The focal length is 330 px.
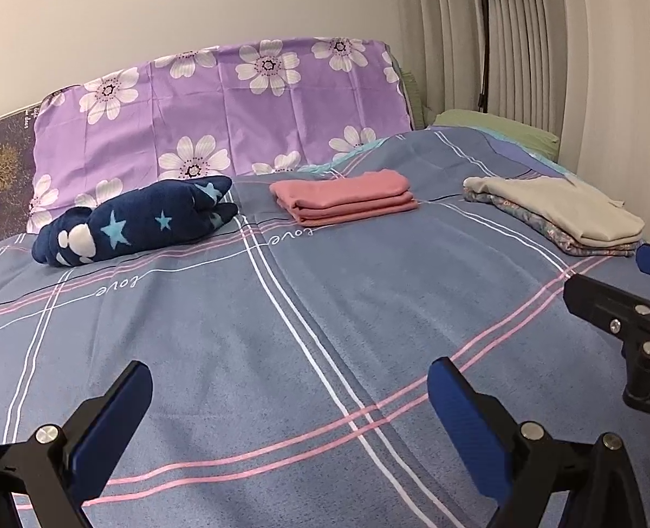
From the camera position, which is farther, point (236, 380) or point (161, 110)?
point (161, 110)

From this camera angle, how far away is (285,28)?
1149 mm

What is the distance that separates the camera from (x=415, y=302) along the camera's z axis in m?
0.332

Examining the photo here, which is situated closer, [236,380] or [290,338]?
[236,380]

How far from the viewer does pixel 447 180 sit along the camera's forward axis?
72.8 centimetres

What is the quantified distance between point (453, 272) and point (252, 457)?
0.285 meters

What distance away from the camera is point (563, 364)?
23.9 centimetres

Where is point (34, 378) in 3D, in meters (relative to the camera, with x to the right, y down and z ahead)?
(-0.303, 0.122, 0.236)

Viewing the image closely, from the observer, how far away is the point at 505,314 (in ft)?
0.987

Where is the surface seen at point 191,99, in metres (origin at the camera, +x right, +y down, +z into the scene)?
(-0.447, -0.570, 0.984)

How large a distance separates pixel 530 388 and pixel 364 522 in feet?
0.566

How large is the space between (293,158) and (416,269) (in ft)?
2.644

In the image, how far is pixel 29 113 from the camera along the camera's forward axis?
78.1 centimetres

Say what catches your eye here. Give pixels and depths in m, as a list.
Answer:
- headboard cloth (242, 115): 1.047 m
- bed cover (297, 348): 0.286 m

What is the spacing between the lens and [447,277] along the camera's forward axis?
35.8 centimetres

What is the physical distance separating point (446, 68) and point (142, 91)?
50.27 inches

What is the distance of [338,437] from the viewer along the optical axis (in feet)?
0.688

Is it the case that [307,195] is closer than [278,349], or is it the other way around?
[278,349]
